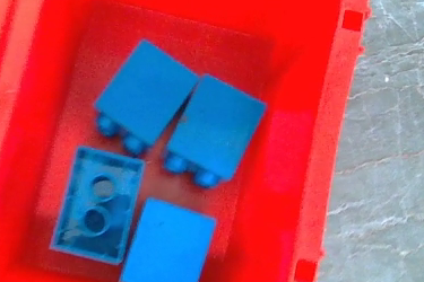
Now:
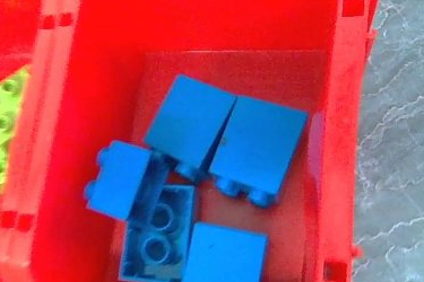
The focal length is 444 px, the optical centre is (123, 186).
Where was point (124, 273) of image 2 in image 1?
[58, 242]
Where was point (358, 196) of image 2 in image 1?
hidden
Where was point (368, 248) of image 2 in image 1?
hidden
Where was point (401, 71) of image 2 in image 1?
hidden
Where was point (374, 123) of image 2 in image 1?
hidden
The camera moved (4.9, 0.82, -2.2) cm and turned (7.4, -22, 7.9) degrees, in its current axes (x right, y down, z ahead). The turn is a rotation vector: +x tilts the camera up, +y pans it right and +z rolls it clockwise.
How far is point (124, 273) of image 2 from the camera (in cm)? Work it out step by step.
Match in image 1: (58, 242)
Lens distortion: small
Corrected for the turn = (58, 242) rotated by (-7.4, 22, -7.9) degrees = (244, 301)
Parallax in x = 244 - 124 = 120 px
Pixels from centre = 244 - 123 = 121 px
Depth = (focal length * move right - pixels from centre * move ahead) / parallax = (444 * 4.9 - 121 * (-2.2)) / 120 = (2175.6 - (-266.2)) / 120 = 2441.8 / 120 = 20.3 cm
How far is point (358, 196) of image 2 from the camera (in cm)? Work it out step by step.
Match in image 1: hidden, so can't triangulate
Estimated depth ≈ 20.6 cm
